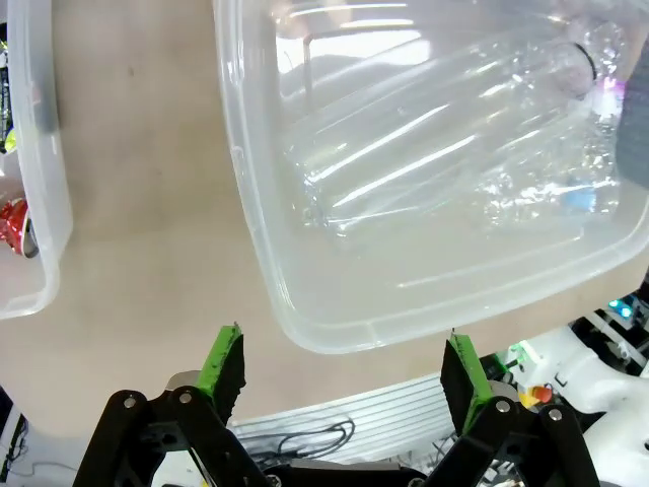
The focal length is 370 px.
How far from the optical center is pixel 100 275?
0.318 meters

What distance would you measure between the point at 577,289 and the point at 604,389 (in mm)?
228

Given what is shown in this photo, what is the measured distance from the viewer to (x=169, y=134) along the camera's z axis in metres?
0.281

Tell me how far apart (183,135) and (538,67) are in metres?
0.364

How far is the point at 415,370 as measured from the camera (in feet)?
1.602

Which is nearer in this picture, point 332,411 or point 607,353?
point 332,411

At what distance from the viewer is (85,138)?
0.261 meters

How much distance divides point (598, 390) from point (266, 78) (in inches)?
29.64

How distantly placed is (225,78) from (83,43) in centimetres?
13.2

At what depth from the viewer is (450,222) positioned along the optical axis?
1.169 ft

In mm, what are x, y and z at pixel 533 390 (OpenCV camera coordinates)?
(508, 342, 748)

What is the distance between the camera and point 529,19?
29.1 centimetres

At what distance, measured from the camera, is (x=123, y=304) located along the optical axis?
338mm

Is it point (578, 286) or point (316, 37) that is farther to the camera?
point (578, 286)

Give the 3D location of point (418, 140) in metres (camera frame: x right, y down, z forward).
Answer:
(0.085, -0.099, 0.319)

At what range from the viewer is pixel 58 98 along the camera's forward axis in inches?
9.35

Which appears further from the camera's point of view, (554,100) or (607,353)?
(607,353)
